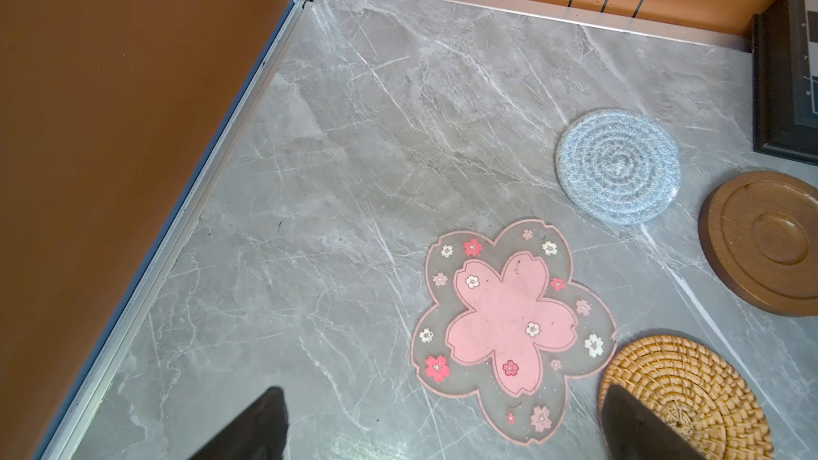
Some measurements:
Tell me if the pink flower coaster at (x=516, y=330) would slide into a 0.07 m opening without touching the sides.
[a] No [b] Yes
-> a
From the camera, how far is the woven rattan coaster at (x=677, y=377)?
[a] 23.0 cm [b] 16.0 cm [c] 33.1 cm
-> a
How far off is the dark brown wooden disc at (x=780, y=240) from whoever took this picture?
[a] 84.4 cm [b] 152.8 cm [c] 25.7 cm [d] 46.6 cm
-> c
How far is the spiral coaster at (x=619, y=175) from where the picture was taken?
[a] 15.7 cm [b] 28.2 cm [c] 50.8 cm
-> b
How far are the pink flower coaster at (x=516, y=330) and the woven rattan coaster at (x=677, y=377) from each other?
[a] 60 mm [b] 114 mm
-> b
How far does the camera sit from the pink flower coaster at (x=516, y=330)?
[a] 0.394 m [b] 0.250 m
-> b
